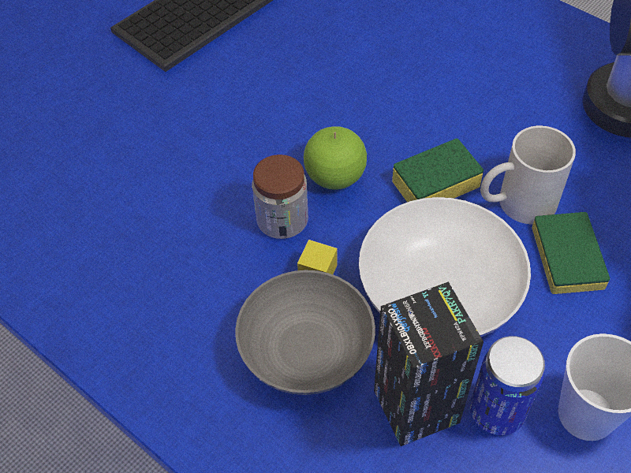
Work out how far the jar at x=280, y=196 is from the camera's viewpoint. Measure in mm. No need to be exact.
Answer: 1002 millimeters
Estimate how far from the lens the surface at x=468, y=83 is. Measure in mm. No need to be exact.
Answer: 1230 millimeters
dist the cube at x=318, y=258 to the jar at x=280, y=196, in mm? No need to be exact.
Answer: 87 millimeters
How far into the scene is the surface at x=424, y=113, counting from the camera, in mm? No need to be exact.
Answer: 1197 millimeters
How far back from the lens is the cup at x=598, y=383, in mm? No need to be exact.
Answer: 924 millimeters
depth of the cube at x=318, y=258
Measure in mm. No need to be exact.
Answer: 1010 millimeters
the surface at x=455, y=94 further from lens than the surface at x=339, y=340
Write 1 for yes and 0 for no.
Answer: 1
